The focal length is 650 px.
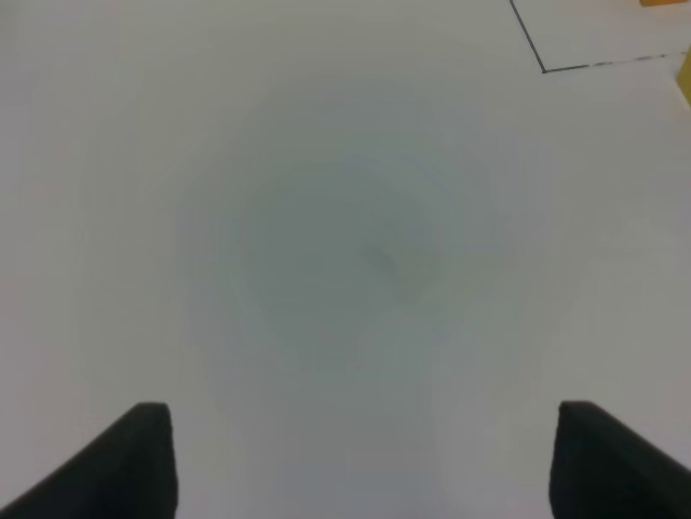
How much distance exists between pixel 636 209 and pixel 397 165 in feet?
0.531

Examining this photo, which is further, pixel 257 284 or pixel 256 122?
pixel 256 122

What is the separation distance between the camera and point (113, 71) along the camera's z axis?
54.7 cm

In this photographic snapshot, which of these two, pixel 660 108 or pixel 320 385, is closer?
pixel 320 385

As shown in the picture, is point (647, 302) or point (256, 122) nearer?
point (647, 302)

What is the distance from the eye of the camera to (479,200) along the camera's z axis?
45.0 cm

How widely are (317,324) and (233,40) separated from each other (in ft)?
0.941

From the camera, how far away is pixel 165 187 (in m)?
0.472

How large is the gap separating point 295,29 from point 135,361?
0.319m

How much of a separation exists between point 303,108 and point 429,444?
0.904 ft

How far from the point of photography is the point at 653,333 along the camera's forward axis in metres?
0.388

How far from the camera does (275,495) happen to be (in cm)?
34.6

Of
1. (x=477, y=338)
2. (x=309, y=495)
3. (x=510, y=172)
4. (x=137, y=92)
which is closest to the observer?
(x=309, y=495)

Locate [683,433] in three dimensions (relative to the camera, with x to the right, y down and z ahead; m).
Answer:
(0.181, 0.095, 0.354)

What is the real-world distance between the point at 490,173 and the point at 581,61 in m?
0.140

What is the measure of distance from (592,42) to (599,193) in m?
0.158

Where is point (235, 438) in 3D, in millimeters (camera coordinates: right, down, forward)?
(-60, 101, 364)

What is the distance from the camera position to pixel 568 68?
1.699 feet

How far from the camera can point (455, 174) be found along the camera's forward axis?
18.26 inches

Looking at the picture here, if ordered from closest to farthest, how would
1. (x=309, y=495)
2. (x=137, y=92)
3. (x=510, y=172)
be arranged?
(x=309, y=495) < (x=510, y=172) < (x=137, y=92)

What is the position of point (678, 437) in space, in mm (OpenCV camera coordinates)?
(178, 97, 353)

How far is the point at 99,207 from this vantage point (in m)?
0.465

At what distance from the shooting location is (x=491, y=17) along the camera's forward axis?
559 mm
